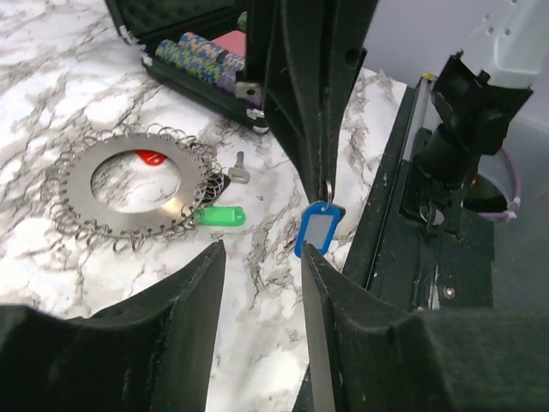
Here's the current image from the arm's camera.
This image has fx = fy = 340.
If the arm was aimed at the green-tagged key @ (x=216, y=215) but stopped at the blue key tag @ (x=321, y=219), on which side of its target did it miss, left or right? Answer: right
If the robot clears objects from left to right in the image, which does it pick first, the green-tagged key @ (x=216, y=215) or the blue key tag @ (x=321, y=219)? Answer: the green-tagged key
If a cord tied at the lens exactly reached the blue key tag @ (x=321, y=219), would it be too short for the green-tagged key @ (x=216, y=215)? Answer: yes
